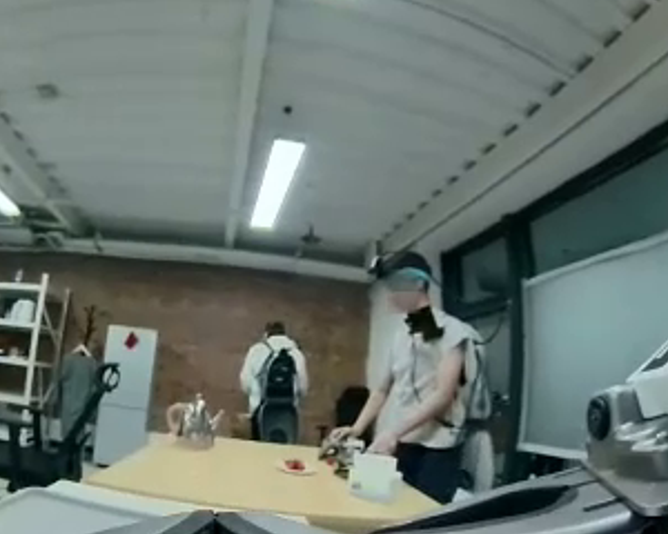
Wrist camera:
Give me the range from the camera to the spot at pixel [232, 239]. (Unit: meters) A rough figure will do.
approximately 3.71 m

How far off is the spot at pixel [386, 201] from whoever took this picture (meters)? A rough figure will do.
approximately 3.47 m

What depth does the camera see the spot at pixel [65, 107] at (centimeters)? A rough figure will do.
approximately 188 cm

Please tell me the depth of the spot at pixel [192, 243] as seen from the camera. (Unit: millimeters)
approximately 4027 mm

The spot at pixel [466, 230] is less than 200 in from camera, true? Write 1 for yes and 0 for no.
1

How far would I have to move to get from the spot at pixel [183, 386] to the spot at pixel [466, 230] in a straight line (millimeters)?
approximately 3370 mm

